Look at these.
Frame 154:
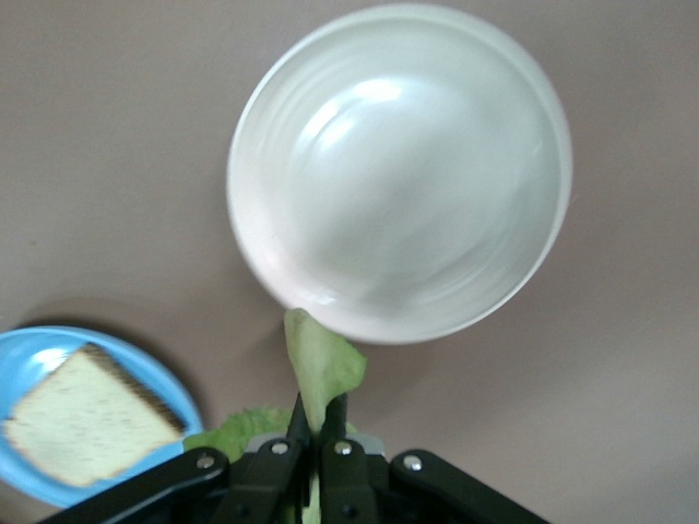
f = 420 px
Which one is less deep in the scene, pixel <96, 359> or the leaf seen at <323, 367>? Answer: the leaf seen at <323, 367>
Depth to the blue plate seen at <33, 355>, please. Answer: 0.325 m
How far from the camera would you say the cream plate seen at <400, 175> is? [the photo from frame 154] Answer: 0.267 m
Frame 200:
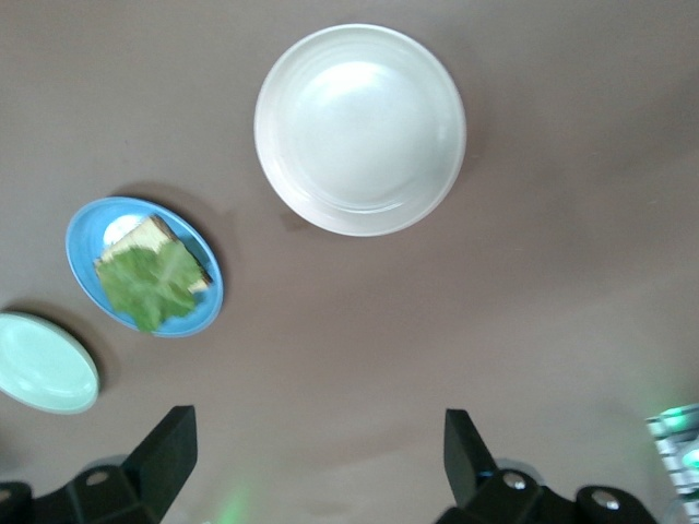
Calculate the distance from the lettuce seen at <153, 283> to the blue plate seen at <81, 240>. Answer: 0.102 m
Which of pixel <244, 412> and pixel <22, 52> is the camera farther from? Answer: pixel <244, 412>
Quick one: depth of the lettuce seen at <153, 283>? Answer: 0.519 m
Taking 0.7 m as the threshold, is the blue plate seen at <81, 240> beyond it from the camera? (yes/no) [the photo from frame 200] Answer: no
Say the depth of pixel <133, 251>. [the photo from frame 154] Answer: 0.301 m
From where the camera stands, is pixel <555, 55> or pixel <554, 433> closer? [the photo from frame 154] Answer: pixel <555, 55>
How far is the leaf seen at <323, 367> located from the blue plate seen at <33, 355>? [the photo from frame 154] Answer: 0.296 m
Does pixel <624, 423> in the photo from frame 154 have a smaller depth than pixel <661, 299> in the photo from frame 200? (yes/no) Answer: yes
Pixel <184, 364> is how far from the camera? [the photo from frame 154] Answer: 0.339 m
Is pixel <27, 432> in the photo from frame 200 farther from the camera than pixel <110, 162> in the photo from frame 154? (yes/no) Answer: yes
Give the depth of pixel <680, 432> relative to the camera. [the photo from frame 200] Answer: 0.572 m
